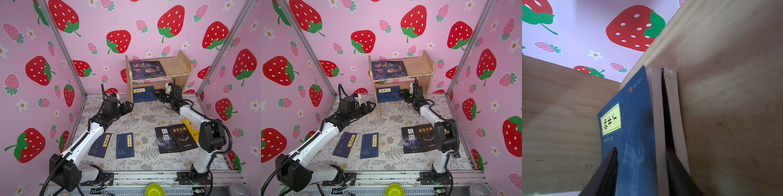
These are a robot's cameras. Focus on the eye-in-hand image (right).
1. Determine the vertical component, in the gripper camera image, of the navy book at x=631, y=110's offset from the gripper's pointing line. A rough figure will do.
up: 1 cm
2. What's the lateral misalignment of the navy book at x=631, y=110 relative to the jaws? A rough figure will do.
left: 1 cm
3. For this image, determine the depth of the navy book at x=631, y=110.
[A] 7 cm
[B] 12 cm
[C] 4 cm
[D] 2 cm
B
